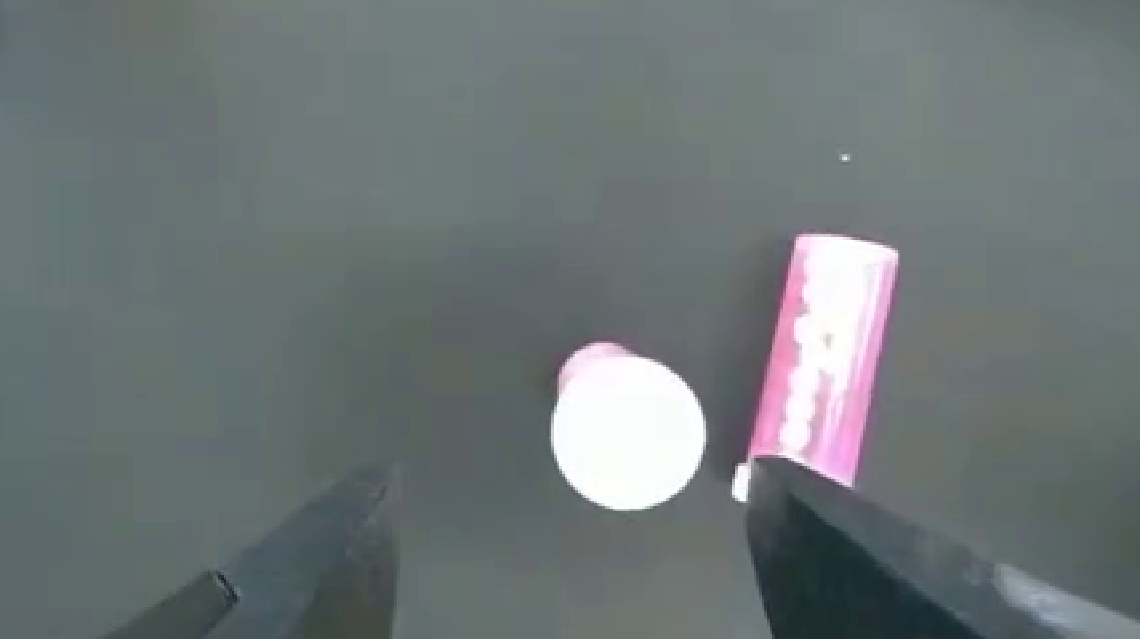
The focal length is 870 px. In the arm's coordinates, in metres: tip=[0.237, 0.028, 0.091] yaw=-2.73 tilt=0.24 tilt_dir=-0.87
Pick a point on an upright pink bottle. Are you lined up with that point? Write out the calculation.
Upright pink bottle: pixel (627, 427)
Going straight down, the gripper lands at: (590, 440)
Gap right in the picture ≈ 0.007 m
Gap up in the picture ≈ 0.003 m
Picture right, in the arm's axes = (cos(yaw), sin(yaw)) = (cos(-2.73), sin(-2.73)) = (-0.916, -0.400)
Picture up, in the arm's axes = (-sin(yaw), cos(yaw)) = (0.400, -0.916)
Move = gap right · picture right + gap up · picture up = 0.007 · (-0.916, -0.400) + 0.003 · (0.400, -0.916) = (-0.005, -0.006) m
Goal = tip + move = (0.237, 0.028) + (-0.005, -0.006) = (0.232, 0.022) m
Length of the move = √((-0.005)² + (-0.006)²) = 0.008 m
Lined up (within 0.02 m)? 0.008 < 0.02, so yes
